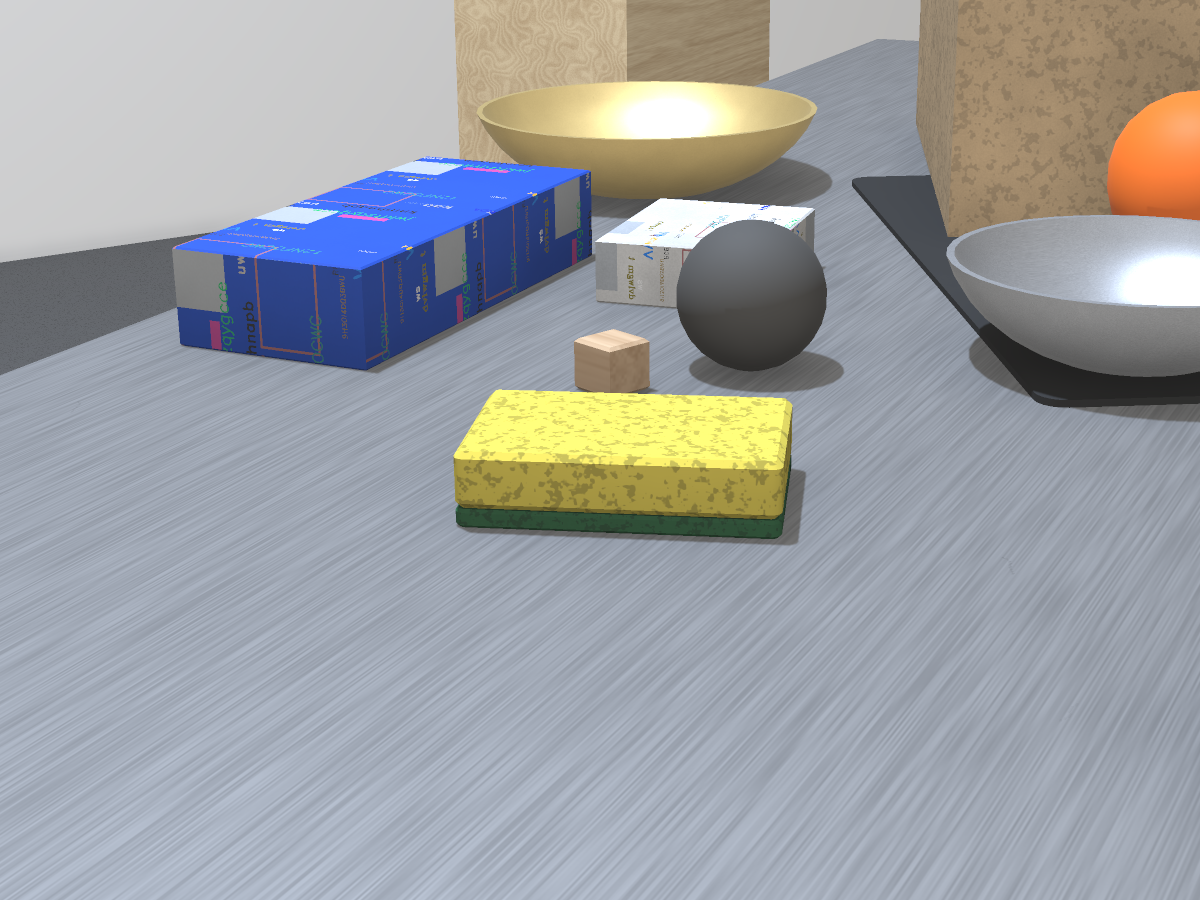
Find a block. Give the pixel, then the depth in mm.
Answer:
(612, 362), 722 mm

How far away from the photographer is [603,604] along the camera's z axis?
1.818 ft

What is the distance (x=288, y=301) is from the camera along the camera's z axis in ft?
2.52

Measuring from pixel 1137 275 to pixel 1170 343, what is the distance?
118 millimetres

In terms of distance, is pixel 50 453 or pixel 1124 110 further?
pixel 1124 110

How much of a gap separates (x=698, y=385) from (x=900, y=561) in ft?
0.58

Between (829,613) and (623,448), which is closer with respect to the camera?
(829,613)

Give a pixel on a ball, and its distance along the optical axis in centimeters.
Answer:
[751,295], 72.4 centimeters

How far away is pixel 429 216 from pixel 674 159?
0.665 ft

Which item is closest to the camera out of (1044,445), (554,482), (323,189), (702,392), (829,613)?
(829,613)

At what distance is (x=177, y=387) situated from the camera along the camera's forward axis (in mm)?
748

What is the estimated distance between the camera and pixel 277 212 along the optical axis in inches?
33.13

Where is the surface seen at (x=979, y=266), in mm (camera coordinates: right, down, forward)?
(150, -72, 788)

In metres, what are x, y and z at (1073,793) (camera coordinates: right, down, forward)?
(0.107, 0.078, 0.452)

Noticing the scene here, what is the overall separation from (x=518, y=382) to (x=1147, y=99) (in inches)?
13.94

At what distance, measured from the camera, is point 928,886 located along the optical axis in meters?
0.42

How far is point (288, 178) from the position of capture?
170.07 inches

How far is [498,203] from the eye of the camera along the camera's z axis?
0.85m

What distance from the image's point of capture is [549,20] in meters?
2.48
